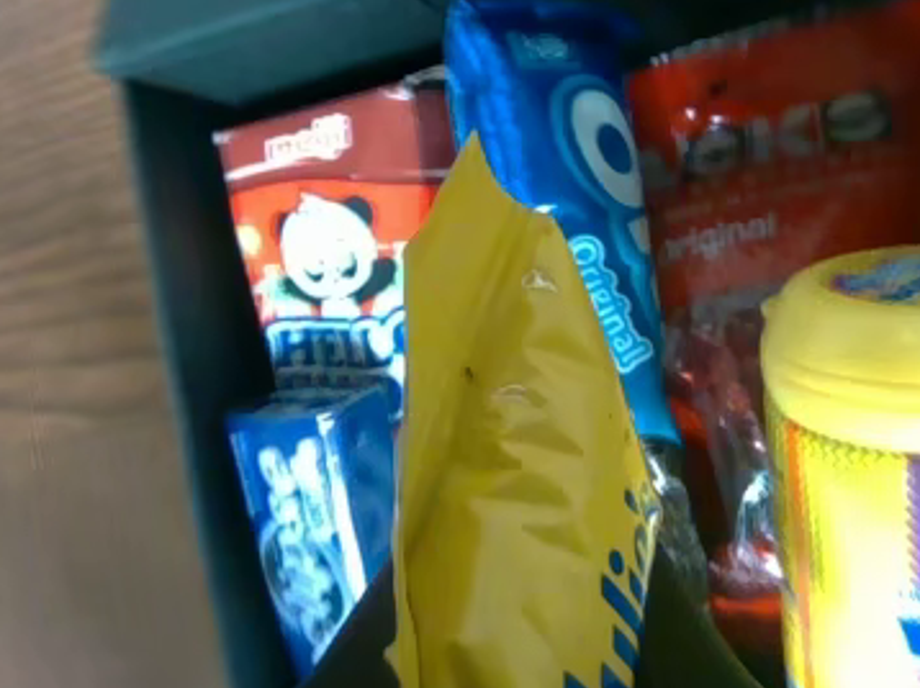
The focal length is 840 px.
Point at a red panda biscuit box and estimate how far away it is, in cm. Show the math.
Location: (335, 168)
Endpoints: (327, 105), (393, 411)
Apparent span = sqrt((393 - 327)**2 + (411 - 105)**2) = 313 px
Actual span ~ 7.6 cm
Depth = focal length * actual span / apparent span = 840 * 7.6 / 313 = 20.4 cm
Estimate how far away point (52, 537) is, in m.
0.31
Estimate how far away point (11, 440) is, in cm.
31.3
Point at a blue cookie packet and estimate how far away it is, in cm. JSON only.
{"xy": [312, 442], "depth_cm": 18.4}
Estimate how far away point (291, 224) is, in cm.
20.9
